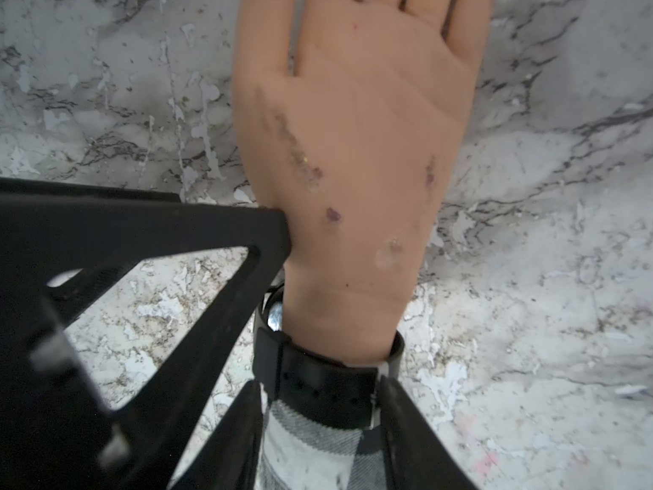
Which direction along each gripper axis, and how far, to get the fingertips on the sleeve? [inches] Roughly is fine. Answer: right 0 / down 1 / back 0
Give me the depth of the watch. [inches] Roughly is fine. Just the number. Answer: 4
